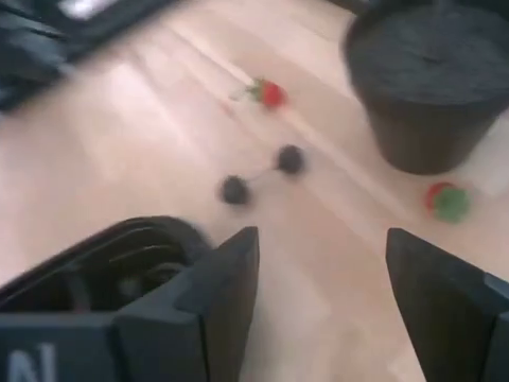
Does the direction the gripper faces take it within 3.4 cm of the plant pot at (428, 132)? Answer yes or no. No
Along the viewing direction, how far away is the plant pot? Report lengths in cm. About 22.0 cm
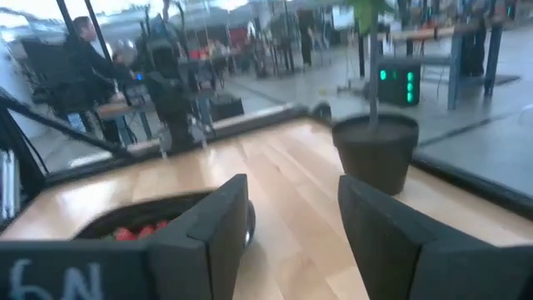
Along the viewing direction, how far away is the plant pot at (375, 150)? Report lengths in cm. About 33.2 cm
